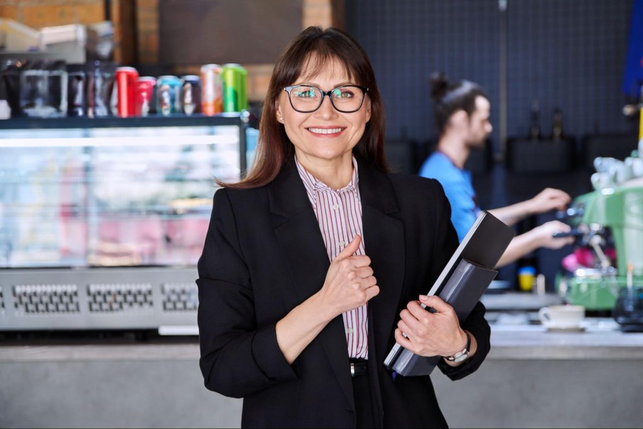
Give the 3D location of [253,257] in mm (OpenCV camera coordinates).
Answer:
(-124, 80, 1419)

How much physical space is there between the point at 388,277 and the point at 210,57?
2.46 meters

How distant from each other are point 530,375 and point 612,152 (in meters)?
3.06

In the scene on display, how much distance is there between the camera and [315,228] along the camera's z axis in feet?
4.68

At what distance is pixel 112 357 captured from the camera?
240cm

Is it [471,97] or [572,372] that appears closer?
[572,372]

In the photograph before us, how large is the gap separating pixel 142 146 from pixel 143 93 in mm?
195

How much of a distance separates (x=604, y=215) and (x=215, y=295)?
220cm

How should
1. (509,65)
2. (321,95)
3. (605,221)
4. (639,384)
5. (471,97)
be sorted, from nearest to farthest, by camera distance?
1. (321,95)
2. (639,384)
3. (605,221)
4. (471,97)
5. (509,65)

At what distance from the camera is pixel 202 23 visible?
366 cm

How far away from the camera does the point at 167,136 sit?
245cm

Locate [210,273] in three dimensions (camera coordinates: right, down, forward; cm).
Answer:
(-20, 11, 141)

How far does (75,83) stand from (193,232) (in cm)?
63

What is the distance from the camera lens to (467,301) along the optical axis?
139cm

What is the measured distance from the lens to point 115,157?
8.36ft

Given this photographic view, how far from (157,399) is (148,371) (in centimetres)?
9

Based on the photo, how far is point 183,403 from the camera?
2414 mm

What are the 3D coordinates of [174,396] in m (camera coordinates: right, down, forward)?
(-0.46, 0.57, 2.41)

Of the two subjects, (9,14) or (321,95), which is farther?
(9,14)

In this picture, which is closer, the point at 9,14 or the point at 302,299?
the point at 302,299

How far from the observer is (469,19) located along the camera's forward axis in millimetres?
5309

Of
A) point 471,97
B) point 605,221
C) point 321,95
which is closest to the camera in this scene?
point 321,95

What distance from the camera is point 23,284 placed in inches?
97.3
